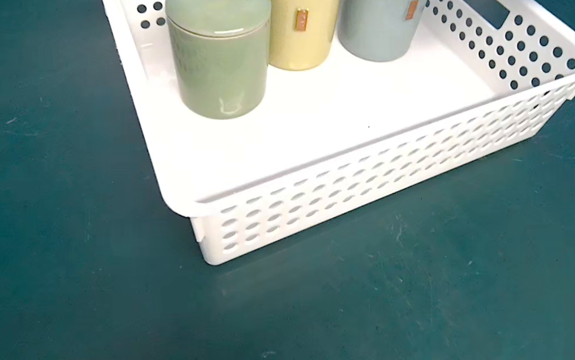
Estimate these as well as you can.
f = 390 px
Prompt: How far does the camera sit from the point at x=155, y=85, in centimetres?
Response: 34 cm, roughly.

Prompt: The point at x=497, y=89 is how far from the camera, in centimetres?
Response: 37 cm, roughly.

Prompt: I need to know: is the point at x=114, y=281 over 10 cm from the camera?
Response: yes

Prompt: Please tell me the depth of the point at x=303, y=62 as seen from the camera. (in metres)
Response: It's roughly 0.36 m from the lens.

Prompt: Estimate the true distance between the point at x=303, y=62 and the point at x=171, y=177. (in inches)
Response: It's about 8 in.

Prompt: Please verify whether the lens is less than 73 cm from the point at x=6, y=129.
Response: yes

